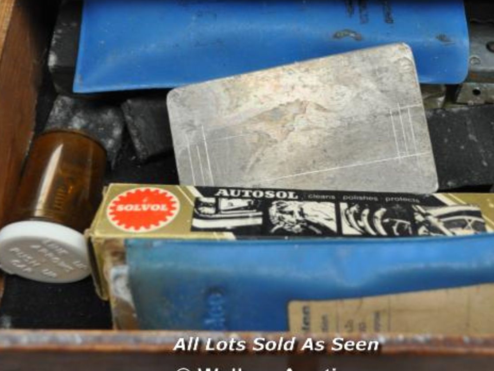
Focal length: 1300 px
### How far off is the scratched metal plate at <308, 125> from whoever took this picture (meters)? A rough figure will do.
0.46 meters

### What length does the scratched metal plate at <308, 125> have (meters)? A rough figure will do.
0.09 meters

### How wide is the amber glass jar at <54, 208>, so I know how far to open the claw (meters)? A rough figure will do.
0.03 meters

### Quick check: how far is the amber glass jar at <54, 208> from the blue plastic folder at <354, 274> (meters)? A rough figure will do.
0.11 meters

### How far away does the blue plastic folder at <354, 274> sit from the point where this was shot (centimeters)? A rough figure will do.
40 centimeters

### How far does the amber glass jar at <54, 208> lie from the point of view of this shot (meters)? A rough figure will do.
0.44 meters

